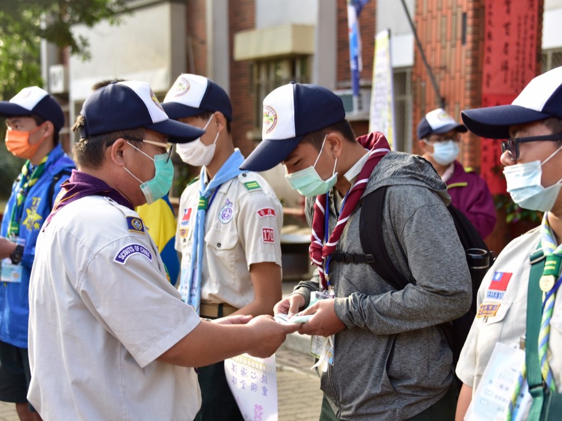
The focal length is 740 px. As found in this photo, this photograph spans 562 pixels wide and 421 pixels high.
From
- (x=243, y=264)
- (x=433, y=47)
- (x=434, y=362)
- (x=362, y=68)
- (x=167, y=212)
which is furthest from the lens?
(x=362, y=68)

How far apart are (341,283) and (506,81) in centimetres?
679

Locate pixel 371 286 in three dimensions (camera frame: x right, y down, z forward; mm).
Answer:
(348, 293, 2824)

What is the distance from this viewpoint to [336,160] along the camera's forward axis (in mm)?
2986

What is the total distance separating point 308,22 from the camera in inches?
591

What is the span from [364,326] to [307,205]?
871mm

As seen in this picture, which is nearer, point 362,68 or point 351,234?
point 351,234

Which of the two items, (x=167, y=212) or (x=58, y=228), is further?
(x=167, y=212)

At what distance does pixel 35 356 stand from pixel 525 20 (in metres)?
7.84

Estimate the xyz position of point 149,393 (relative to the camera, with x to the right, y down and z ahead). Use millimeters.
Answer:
(-432, 604, 2436)

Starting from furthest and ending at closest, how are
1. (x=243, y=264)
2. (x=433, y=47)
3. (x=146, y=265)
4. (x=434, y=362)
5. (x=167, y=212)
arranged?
(x=433, y=47)
(x=167, y=212)
(x=243, y=264)
(x=434, y=362)
(x=146, y=265)

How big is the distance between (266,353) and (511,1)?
7.29 m

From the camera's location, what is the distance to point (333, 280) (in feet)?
9.90

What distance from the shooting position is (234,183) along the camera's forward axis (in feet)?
12.7

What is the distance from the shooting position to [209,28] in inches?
673

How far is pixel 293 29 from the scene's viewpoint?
14795 millimetres

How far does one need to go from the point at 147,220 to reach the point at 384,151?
76.0 inches

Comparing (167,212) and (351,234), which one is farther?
(167,212)

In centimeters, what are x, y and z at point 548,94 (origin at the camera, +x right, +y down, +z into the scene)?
(78, -34, 214)

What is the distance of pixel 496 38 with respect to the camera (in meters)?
8.85

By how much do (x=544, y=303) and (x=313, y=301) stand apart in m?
1.06

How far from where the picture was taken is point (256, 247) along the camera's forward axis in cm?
362

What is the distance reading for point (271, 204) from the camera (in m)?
3.77
